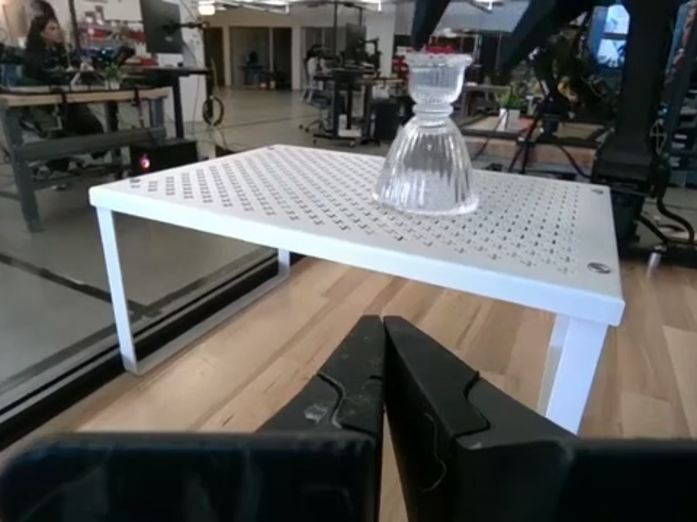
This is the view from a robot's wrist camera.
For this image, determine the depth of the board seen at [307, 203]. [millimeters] I'd say 307 millimeters.
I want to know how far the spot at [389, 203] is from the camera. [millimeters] The camera is 303 millimeters from the spot at [389, 203].
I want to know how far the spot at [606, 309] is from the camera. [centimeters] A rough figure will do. About 20 centimeters from the camera.
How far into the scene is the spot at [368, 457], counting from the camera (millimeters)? The depth is 36 millimeters.
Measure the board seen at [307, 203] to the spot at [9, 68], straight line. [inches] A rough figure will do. Best guess: 129 inches.
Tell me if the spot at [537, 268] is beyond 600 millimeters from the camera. No
